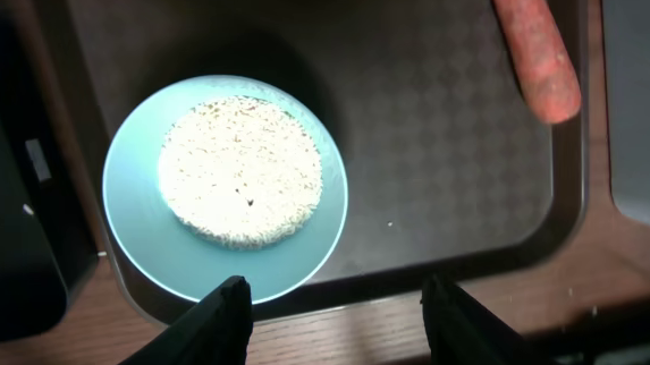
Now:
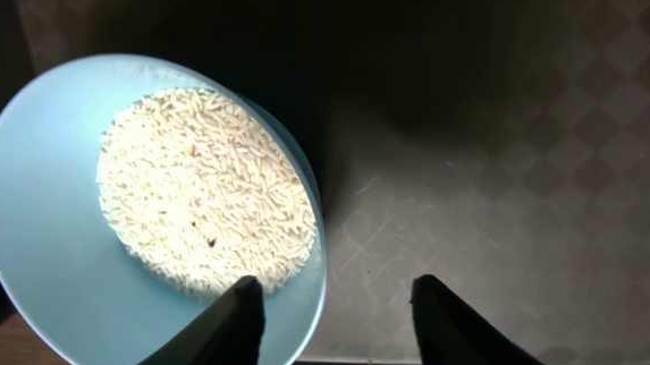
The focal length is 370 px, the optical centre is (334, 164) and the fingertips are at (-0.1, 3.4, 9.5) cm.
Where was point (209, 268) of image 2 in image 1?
[248, 222]
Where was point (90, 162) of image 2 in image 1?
[156, 155]
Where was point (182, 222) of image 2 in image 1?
[228, 190]
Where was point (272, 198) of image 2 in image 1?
[293, 165]
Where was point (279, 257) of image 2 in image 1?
[298, 206]
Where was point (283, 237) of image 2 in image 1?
[300, 190]
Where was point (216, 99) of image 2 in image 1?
[250, 101]
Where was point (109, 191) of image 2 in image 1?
[170, 175]
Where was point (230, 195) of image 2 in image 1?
[263, 166]
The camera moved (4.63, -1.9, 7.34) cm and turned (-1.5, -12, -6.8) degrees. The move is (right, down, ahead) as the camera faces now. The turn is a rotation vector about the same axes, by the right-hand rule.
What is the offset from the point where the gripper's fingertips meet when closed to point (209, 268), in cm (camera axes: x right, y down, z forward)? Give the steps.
Same point in image 1: (248, 222)
Lens distortion: small
Without the rotation = (248, 222) rotated by (1.5, 12, 6.8) degrees = (322, 205)
Disparity in x = 322 - 209 = 113 px
Pixels from centre = 322 - 334 = -12 px
Depth = (focal length * move right - pixels from centre * move ahead) / disparity = (370 * 4.63 - (-12) * 7.34) / 113 = (1713.1 - (-88.08)) / 113 = 1801.18 / 113 = 15.9 cm
Right of the camera = (x - centre x) * depth / focal length = (209 - 334) * 15.9 / 370 = -5.4 cm
Down from the camera = (y - centre y) * depth / focal length = (268 - 164) * 15.9 / 370 = 4.5 cm
Offset = (right, down, depth) - fingertips = (-5.4, 4.5, 15.9) - (-0.1, 3.4, 9.5) = (-5.3, 1.1, 6.4) cm
Between the fingers? no
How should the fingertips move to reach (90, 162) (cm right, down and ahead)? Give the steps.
Same point in image 1: (156, 155)
Lens distortion: small
Without the rotation = (156, 155) rotated by (1.5, 12, 6.8) degrees = (246, 131)
Disparity in x = 246 - 90 = 156 px
Pixels from centre = 246 - 334 = -88 px
Depth = (focal length * move right - pixels from centre * move ahead) / disparity = (370 * 4.63 - (-88) * 7.34) / 156 = (1713.1 - (-645.92)) / 156 = 2359.02 / 156 = 15.1 cm
Right of the camera = (x - centre x) * depth / focal length = (90 - 334) * 15.1 / 370 = -10.0 cm
Down from the camera = (y - centre y) * depth / focal length = (162 - 164) * 15.1 / 370 = -0.1 cm
Offset = (right, down, depth) - fingertips = (-10.0, -0.1, 15.1) - (-0.1, 3.4, 9.5) = (-9.9, -3.5, 5.6) cm
Between the fingers? no
